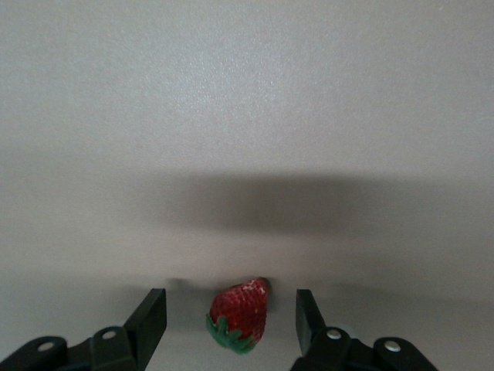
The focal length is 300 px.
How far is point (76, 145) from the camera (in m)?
0.157
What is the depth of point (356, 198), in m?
0.154
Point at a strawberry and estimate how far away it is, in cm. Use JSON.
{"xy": [235, 321], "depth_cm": 14.3}
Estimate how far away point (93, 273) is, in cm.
16.8
